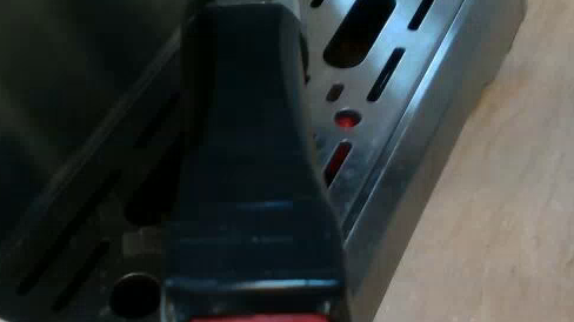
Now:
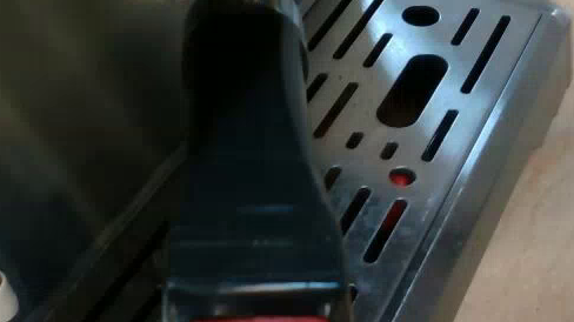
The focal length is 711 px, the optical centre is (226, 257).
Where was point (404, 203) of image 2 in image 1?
[348, 145]
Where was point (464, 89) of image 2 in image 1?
[411, 26]
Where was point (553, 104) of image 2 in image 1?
[506, 37]
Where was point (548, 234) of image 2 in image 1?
[501, 170]
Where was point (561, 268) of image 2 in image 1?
[513, 204]
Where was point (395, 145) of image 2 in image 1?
[341, 86]
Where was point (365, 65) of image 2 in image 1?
[313, 5]
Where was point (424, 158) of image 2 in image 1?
[369, 98]
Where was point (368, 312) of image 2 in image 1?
hidden
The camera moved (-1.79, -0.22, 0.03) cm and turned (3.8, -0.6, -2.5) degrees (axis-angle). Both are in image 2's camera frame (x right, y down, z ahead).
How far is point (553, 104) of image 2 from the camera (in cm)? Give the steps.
Match in image 1: (506, 37)
Lens distortion: small
Without the rotation = (506, 37) rotated by (-3.8, 0.6, 2.5) degrees = (518, 99)
Shift in x = 518 − 553 = -35 px
Pixels from centre = 518 − 226 = 292 px
Depth = (focal length × move right − pixels from centre × move ahead) / shift = (711 × (-1.79) − 292 × 0.03) / (-35) = (-1272.69 − 8.76) / (-35) = -1281.45 / (-35) = 36.6 cm
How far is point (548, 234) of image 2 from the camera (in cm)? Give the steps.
Match in image 1: (501, 170)
Lens distortion: small
Without the rotation = (501, 170) rotated by (-3.8, 0.6, 2.5) degrees = (511, 229)
Shift in x = 511 − 548 = -37 px
Pixels from centre = 511 − 226 = 285 px
Depth = (focal length × move right − pixels from centre × move ahead) / shift = (711 × (-1.79) − 285 × 0.03) / (-37) = (-1272.69 − 8.55) / (-37) = -1281.24 / (-37) = 34.6 cm
